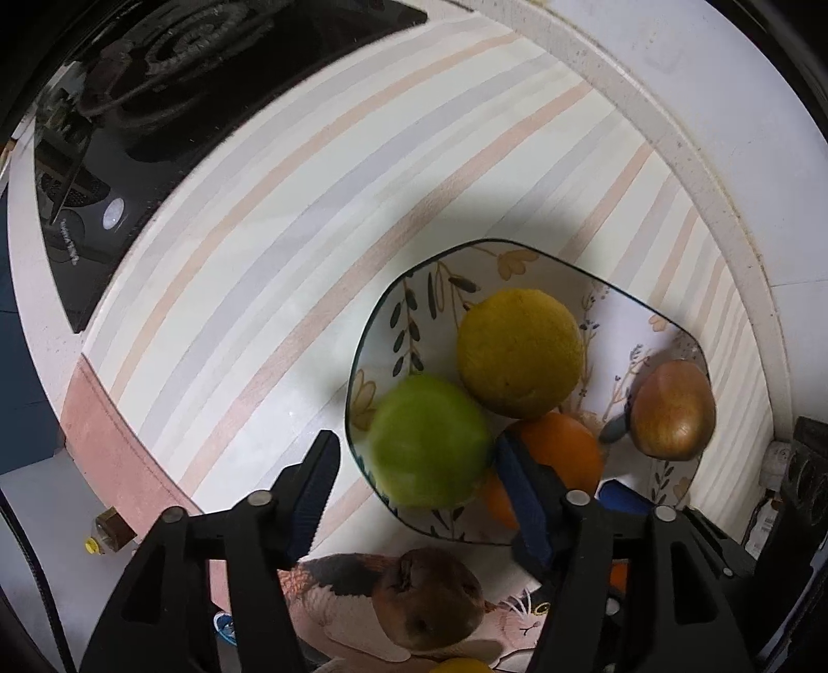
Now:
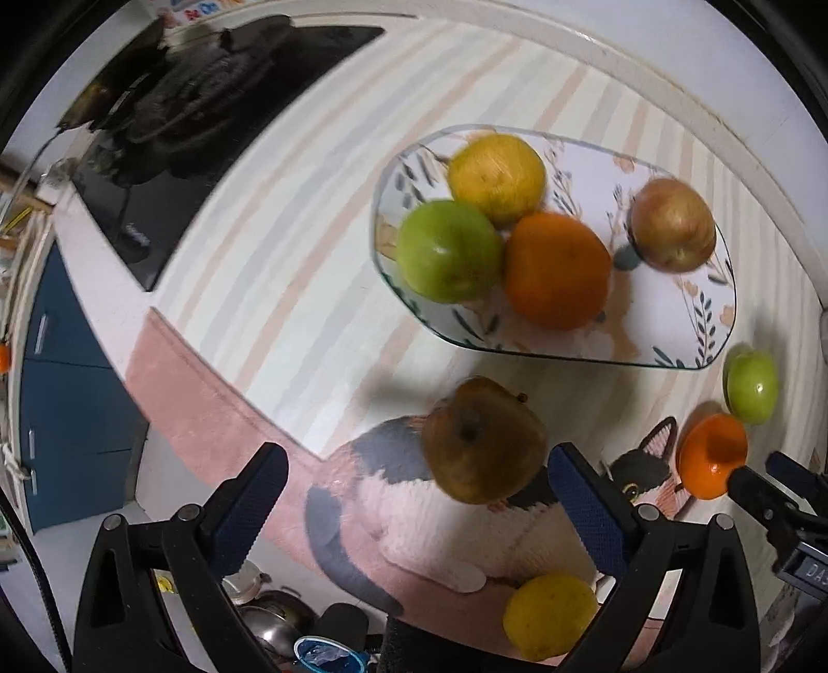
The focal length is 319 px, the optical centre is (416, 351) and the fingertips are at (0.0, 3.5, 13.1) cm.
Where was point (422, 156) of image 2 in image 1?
[433, 274]
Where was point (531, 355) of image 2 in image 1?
[491, 544]
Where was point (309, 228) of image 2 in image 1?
[264, 325]
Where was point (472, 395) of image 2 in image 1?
[429, 592]
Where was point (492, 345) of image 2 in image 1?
[456, 534]
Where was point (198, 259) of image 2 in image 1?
[131, 316]
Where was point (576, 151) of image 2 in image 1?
[616, 300]
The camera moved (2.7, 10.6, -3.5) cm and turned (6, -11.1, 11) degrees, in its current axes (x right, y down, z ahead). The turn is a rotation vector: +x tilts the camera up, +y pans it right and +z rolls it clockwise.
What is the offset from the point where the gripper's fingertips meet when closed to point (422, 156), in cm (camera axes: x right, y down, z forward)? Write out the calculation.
In image 1: (433, 274)
Lens distortion: too large to triangulate
Estimated depth ≈ 18.3 cm
Right of the camera ≈ 0.4 cm
Down from the camera ≈ -13.0 cm
From the fingertips = (right, down, depth) - fingertips = (0.4, -13.0, 18.3) - (0.0, 3.5, 13.1) = (0.4, -16.5, 5.2) cm
Between the fingers? no
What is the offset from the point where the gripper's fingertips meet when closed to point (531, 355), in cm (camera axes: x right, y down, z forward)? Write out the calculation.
In image 1: (491, 544)
Lens distortion: too large to triangulate
Estimated depth ≈ 16.1 cm
Right of the camera ≈ 6.1 cm
Down from the camera ≈ 0.2 cm
From the fingertips = (right, down, depth) - fingertips = (6.1, 0.2, 16.1) - (0.0, 3.5, 13.1) = (6.1, -3.3, 3.0) cm
Between the fingers? no
